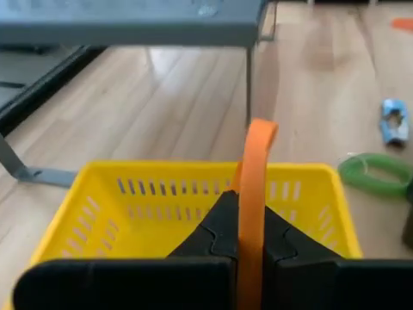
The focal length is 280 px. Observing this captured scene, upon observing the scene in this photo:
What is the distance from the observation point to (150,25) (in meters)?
0.126

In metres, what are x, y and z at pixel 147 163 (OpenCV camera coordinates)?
(-0.036, 0.006, 0.174)

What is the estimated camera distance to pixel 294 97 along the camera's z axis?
0.311 meters

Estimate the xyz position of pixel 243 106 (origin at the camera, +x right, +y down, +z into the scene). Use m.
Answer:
(0.041, -0.052, 0.307)

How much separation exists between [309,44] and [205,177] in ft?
1.065

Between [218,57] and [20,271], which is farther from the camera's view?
[218,57]

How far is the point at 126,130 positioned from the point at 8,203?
0.405 feet

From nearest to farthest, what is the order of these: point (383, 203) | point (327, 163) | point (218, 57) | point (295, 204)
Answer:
1. point (295, 204)
2. point (383, 203)
3. point (327, 163)
4. point (218, 57)

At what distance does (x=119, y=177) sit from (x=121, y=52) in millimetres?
328

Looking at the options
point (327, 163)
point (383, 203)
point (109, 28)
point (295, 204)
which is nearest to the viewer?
point (109, 28)

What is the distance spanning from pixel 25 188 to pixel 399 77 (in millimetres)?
414

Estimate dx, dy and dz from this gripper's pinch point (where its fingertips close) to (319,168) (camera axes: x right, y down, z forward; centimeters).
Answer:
(5.2, -1.2, 4.8)

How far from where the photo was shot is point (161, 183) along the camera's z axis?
0.180 m

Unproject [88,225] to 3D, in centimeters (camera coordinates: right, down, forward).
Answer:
(-7.2, 4.3, 17.1)

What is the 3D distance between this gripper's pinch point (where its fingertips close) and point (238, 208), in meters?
0.022

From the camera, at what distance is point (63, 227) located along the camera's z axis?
15.1cm

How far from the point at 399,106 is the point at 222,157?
186mm

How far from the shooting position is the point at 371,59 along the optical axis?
1.169 ft

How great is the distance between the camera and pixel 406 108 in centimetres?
27.9

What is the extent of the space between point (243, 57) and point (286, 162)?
0.670 feet

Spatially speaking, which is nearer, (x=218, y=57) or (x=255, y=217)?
(x=255, y=217)

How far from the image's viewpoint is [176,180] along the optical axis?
0.578 feet

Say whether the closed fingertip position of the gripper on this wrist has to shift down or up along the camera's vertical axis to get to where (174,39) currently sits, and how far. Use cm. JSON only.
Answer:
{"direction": "up", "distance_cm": 7.3}

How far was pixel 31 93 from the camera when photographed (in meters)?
0.340

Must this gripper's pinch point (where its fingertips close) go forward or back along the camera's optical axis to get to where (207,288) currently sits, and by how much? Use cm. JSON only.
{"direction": "back", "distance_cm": 7.4}

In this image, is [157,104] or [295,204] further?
[157,104]

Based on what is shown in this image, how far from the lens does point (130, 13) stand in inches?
5.36
